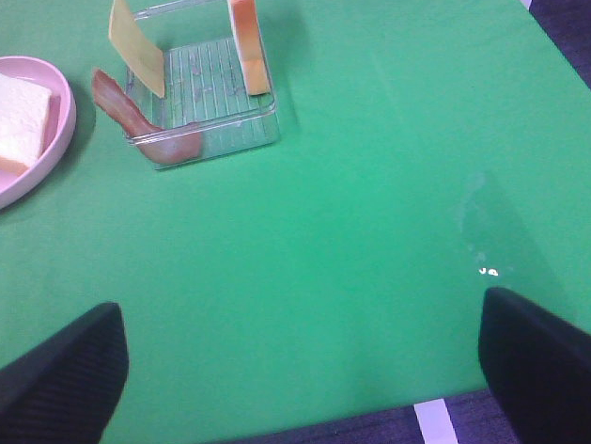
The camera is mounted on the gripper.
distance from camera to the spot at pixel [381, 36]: 49 centimetres.
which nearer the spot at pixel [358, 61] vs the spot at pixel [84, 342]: The spot at pixel [84, 342].
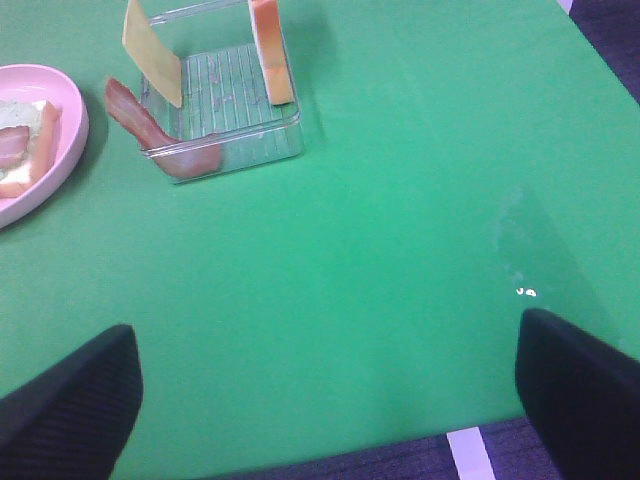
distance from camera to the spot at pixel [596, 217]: 36 centimetres.
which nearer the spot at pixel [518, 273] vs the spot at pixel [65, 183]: The spot at pixel [518, 273].
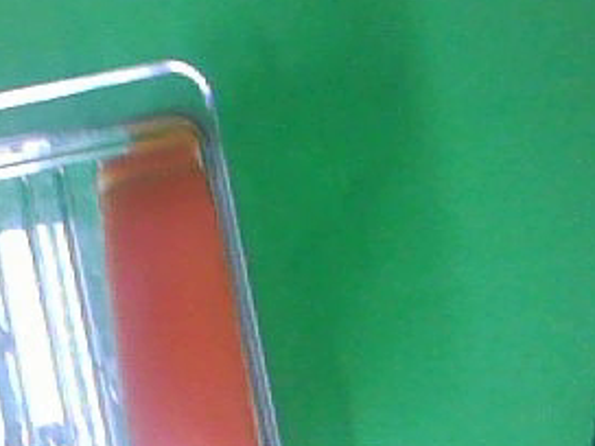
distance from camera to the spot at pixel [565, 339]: 31 centimetres.
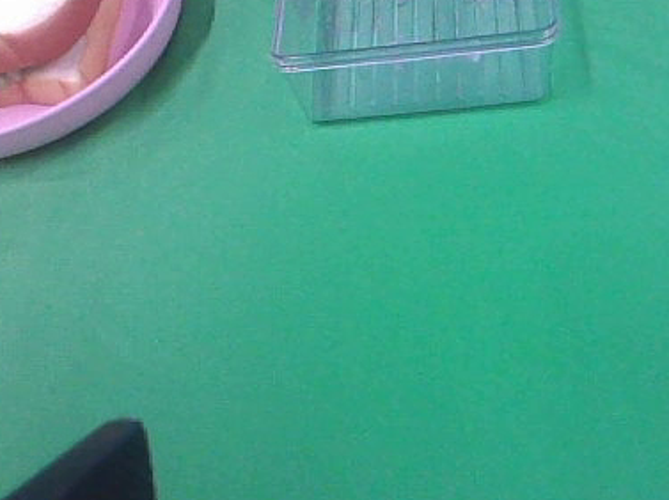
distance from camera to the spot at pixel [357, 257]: 39 centimetres.
